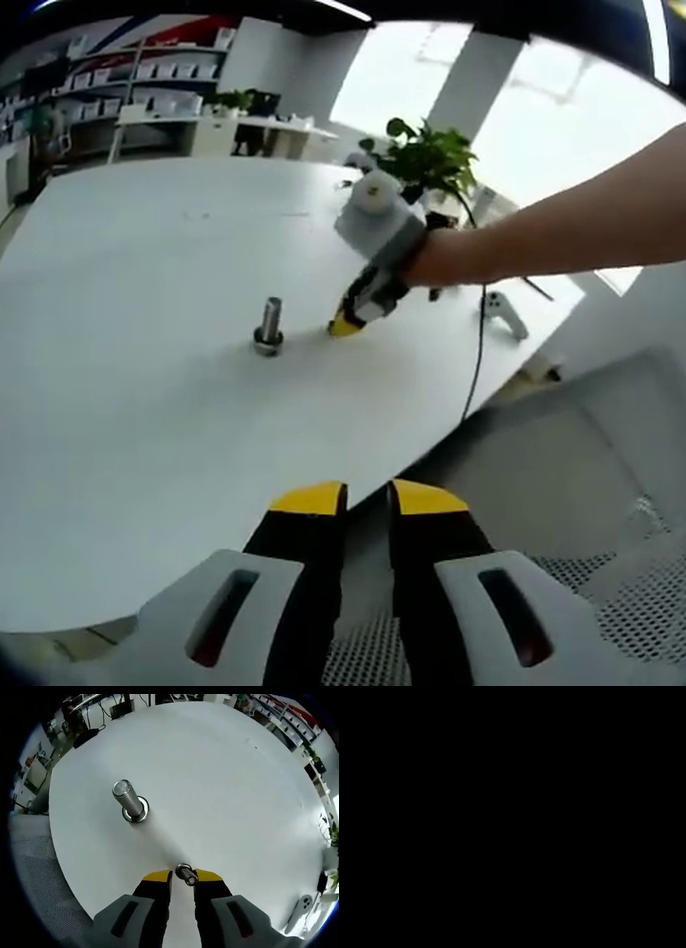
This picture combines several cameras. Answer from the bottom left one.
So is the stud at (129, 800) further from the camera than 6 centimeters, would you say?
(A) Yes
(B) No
(A)
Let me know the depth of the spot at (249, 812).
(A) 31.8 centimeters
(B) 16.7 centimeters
(B)
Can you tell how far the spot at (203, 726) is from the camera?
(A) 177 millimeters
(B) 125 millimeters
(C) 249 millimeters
(C)
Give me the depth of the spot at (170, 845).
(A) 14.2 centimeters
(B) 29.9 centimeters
(A)
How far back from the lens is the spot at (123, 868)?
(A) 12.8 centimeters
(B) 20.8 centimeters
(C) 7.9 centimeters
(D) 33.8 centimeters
(A)
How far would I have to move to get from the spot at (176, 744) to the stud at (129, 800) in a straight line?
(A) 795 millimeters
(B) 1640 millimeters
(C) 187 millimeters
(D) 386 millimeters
(C)
